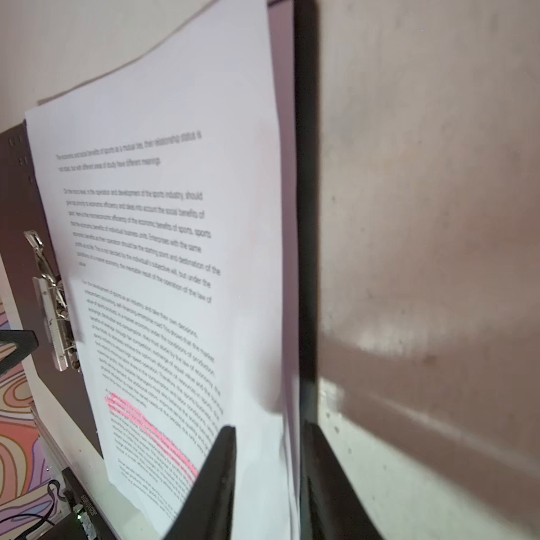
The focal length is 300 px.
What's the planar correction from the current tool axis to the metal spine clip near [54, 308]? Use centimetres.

Move the gripper 16.9 centimetres left and 4.9 centimetres down.

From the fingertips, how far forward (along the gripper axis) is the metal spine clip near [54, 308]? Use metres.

About 0.145 metres, forward only.

